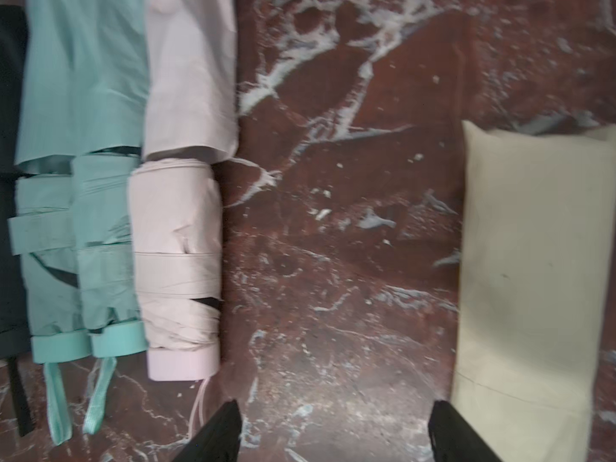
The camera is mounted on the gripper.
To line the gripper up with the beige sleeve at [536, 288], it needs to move 3.9 inches right.
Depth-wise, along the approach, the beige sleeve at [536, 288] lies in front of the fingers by 2.2 inches.
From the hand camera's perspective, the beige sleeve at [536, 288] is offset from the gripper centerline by 0.4 inches up.
